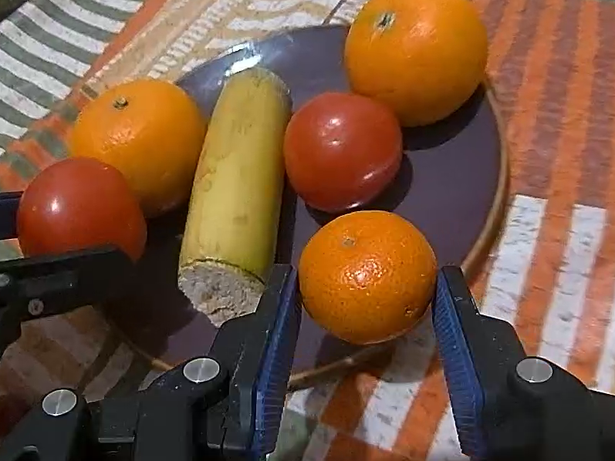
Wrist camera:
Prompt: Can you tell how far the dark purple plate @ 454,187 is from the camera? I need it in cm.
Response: 17.9 cm

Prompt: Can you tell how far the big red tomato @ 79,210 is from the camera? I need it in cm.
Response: 13.7 cm

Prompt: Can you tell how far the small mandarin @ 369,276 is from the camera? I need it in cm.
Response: 10.4 cm

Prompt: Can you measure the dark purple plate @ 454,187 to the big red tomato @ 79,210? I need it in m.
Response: 0.134 m

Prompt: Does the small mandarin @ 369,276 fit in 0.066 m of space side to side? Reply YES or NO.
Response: YES

